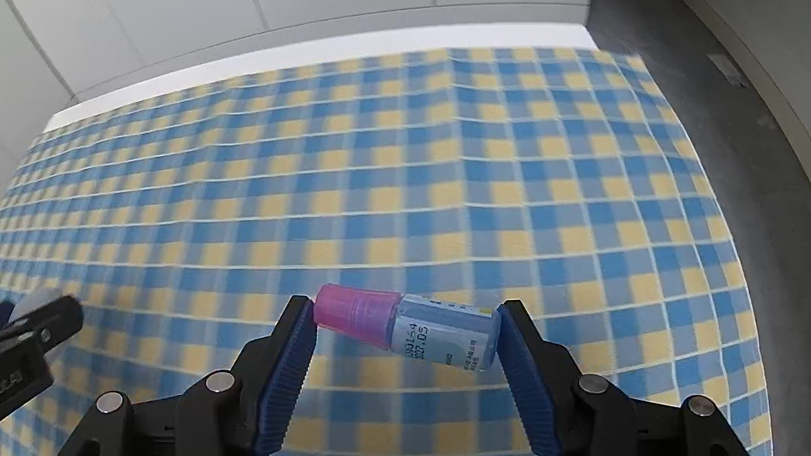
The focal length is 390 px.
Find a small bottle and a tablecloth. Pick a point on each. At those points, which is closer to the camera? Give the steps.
Small bottle: at (414, 323), depth: about 11.4 cm
Tablecloth: at (464, 199), depth: about 18.3 cm
Comparison: 11.4 < 18.3
Answer: small bottle
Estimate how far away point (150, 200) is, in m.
0.210
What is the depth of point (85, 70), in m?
1.015
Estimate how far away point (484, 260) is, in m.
0.165
